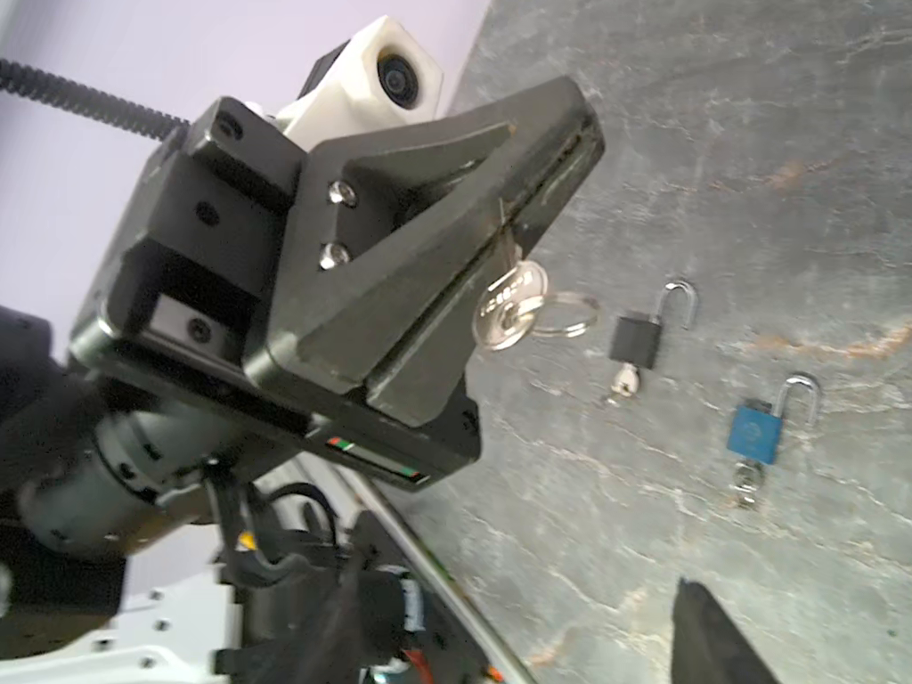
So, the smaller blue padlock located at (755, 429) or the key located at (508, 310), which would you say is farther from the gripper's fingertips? smaller blue padlock
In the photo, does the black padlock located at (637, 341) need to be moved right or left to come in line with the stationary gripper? left
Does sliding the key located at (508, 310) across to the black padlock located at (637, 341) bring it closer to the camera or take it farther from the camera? farther
